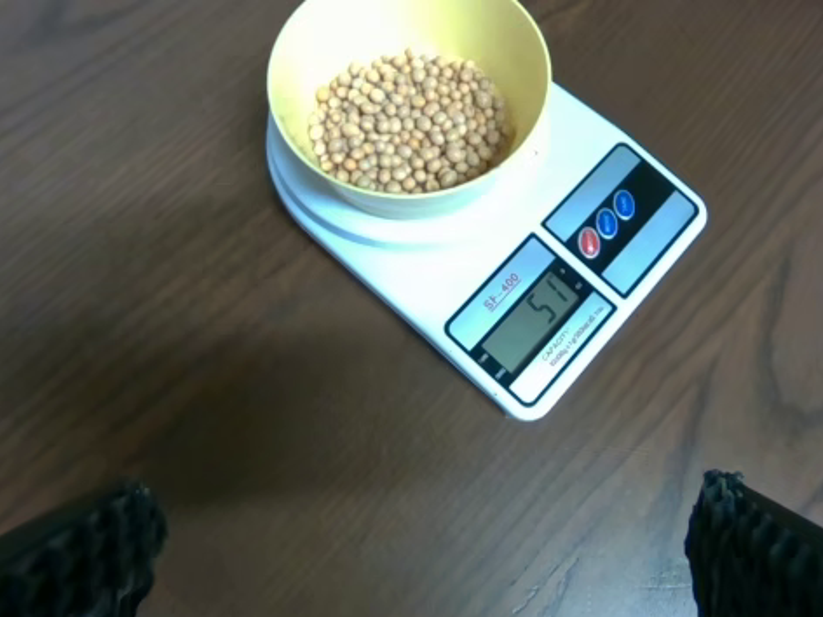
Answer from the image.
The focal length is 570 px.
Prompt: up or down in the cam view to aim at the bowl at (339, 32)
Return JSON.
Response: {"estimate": "up"}

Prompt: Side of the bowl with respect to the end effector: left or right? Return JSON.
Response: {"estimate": "left"}

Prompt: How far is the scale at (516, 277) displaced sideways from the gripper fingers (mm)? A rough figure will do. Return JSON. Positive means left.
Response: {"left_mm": -42}

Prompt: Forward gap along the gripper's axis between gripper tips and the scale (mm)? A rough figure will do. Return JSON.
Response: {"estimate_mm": 181}

